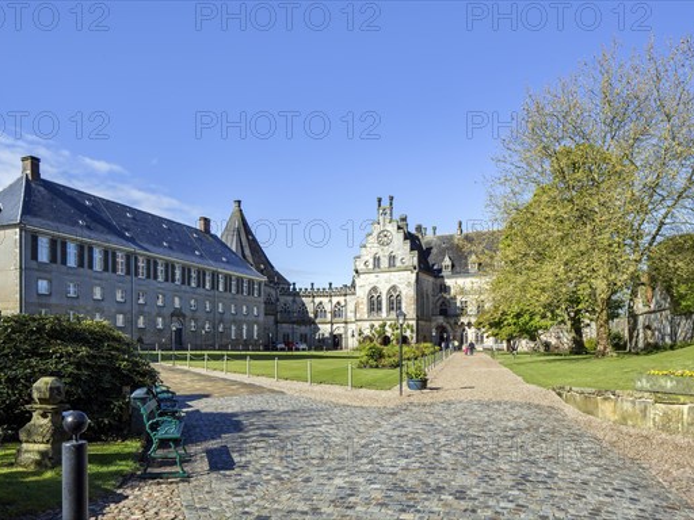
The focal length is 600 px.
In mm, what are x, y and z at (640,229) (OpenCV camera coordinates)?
(14406, -1497, 29821)

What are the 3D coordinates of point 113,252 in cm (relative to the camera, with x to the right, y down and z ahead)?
(-1855, -59, 4677)

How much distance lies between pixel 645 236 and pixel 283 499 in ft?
91.7

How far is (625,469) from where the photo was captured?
9734mm

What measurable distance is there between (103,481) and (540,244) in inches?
1074

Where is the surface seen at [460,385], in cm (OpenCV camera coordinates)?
(453, 503, 2411)

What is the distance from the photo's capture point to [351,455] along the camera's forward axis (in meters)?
10.1

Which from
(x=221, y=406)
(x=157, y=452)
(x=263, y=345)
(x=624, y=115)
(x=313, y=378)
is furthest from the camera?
(x=263, y=345)

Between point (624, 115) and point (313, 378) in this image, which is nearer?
point (313, 378)

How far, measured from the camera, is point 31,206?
4057 centimetres

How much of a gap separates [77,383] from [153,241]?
149ft

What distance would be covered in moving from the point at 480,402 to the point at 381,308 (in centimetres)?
5930

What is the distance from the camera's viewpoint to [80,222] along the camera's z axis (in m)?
44.4

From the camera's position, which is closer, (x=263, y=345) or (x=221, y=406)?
(x=221, y=406)

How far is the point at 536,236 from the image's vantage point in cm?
3124

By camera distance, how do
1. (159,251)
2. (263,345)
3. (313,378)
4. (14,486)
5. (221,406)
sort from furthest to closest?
(263,345) → (159,251) → (313,378) → (221,406) → (14,486)

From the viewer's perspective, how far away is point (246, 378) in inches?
1006

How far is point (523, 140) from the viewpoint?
3295 cm

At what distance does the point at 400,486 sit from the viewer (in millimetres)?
8058

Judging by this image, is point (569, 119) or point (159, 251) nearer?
point (569, 119)

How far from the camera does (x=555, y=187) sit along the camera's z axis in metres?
31.6

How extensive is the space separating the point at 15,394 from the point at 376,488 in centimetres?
672

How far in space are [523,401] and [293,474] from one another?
1108cm
